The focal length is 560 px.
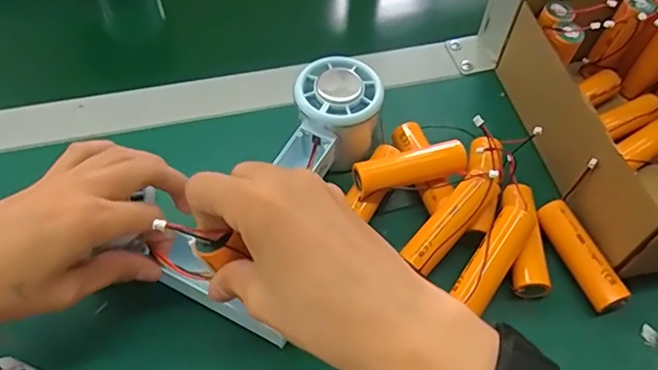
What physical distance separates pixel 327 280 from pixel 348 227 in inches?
0.89

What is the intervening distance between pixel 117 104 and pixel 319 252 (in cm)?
28.5

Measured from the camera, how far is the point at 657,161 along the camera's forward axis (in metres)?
0.405

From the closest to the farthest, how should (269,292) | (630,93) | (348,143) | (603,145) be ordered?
(269,292), (603,145), (348,143), (630,93)

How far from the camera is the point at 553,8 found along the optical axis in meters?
0.386

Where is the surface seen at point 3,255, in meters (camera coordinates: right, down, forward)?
(-0.143, 0.031, 0.246)

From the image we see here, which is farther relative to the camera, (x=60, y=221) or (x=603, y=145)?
(x=603, y=145)

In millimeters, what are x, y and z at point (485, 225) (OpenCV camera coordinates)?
(98, 25, 349)

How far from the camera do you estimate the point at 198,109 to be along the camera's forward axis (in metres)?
0.445

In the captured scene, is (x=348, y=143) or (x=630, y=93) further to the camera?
(x=630, y=93)

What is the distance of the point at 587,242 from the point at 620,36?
0.556ft

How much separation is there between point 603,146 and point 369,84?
0.148 m

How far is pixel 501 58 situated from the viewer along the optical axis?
0.443 m

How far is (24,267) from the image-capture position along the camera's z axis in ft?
0.817

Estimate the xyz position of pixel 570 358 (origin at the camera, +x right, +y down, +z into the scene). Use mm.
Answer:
(142, 102, 329)

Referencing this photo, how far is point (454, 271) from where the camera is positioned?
1.131 feet

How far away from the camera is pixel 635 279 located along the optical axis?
0.353 metres

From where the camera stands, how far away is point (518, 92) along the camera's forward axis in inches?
16.76

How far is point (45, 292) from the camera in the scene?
0.846ft

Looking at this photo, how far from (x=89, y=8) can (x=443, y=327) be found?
542 millimetres

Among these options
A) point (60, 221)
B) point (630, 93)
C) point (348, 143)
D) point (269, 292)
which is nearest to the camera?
point (269, 292)

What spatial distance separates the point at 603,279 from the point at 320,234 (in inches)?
8.25

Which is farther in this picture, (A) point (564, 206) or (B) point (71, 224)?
(A) point (564, 206)
